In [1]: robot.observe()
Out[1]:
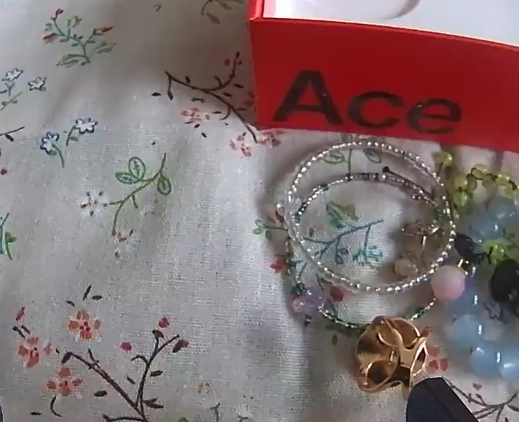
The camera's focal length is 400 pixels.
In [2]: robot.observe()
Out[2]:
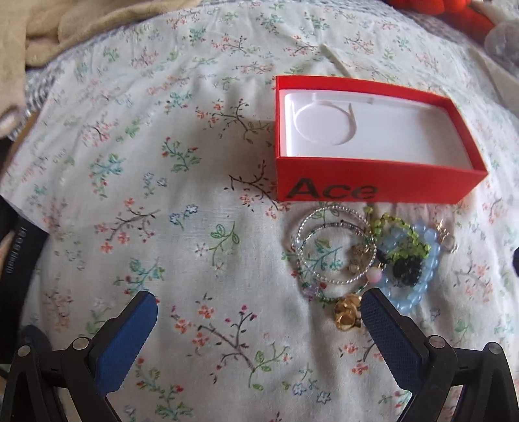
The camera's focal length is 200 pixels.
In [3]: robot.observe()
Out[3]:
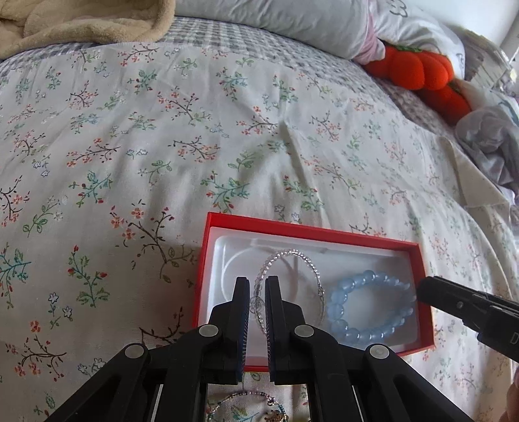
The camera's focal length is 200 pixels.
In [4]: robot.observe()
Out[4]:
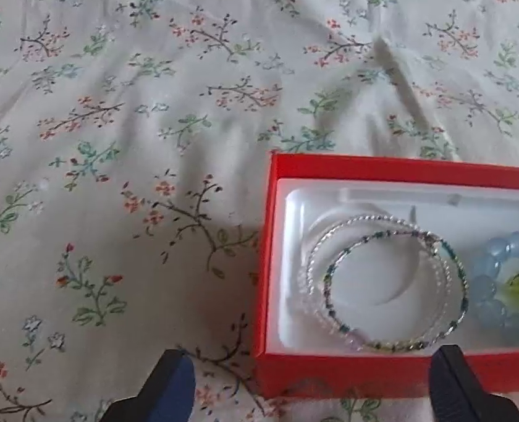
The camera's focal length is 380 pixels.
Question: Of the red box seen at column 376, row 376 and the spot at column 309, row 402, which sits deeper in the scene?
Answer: spot at column 309, row 402

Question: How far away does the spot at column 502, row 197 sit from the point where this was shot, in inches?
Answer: 7.6

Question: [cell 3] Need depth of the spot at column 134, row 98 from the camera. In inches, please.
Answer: 10.8

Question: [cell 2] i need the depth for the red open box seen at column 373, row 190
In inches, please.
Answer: 6.6

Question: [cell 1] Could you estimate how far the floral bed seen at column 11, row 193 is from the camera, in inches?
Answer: 6.5

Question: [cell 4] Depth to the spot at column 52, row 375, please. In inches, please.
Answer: 7.3

